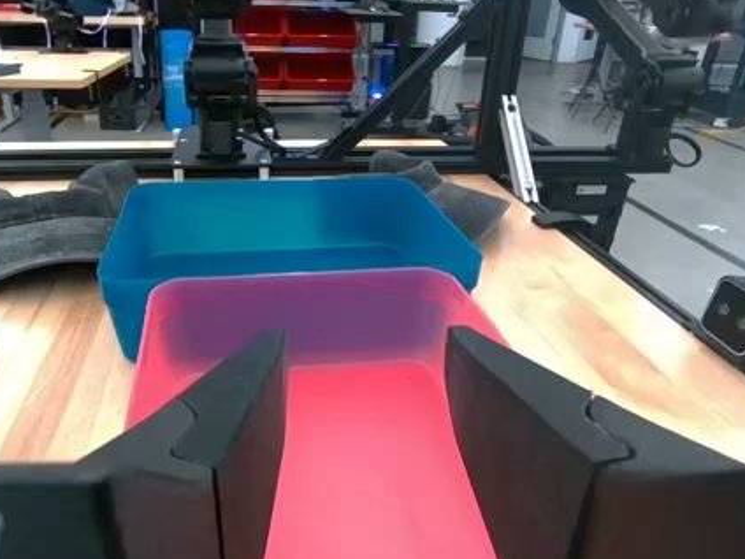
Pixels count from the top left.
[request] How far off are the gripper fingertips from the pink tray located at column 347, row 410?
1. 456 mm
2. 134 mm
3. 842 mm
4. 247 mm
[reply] 4.
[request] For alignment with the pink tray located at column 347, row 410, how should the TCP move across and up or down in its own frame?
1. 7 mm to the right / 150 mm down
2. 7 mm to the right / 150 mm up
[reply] 1.
